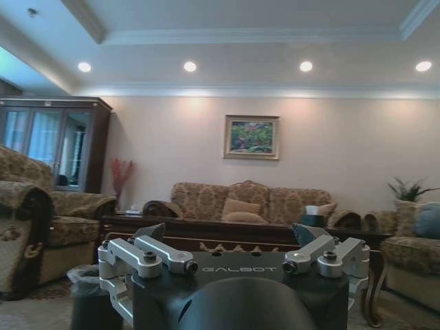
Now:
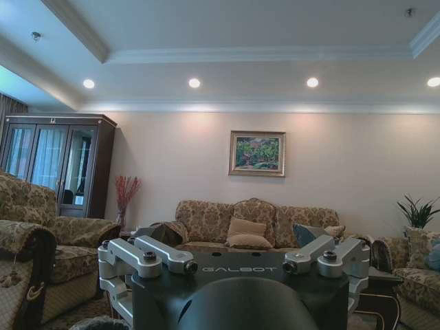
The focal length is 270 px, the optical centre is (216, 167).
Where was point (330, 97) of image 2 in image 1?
[323, 82]
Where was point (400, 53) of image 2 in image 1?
[391, 35]
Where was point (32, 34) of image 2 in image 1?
[28, 10]
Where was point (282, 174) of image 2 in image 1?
[276, 157]
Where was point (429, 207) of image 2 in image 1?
[417, 187]
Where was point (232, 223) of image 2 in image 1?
[227, 203]
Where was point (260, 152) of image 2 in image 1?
[254, 136]
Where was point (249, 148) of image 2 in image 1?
[244, 132]
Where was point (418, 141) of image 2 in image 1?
[408, 125]
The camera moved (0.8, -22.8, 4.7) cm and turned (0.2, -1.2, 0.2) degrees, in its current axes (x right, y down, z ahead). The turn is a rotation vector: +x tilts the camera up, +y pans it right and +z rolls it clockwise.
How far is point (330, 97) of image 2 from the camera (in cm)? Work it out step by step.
In image 1: (323, 82)
Lens distortion: small
With the camera's turn undone = (323, 82) rotated by (-0.2, 1.2, -0.2) degrees = (329, 82)
Disparity in y = 82 - 97 = -15 px
Pixels from centre = 82 - 167 = -85 px
Depth = (focal length * move down - pixels from centre * move ahead) / disparity = (270 * (-22.8) - (-85) * 4.7) / (-15) = (-6156 - (-399.5)) / (-15) = -5756.5 / (-15) = 383.8 cm
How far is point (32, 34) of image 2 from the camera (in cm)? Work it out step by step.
In image 1: (28, 10)
Lens distortion: small
With the camera's turn undone = (28, 10) rotated by (-0.2, 1.2, -0.2) degrees = (36, 14)
Disparity in y = 14 - 34 = -20 px
Pixels from centre = 14 - 167 = -153 px
Depth = (focal length * move down - pixels from centre * move ahead) / disparity = (270 * (-22.8) - (-153) * 4.7) / (-20) = (-6156 - (-719.1)) / (-20) = -5436.9 / (-20) = 271.8 cm
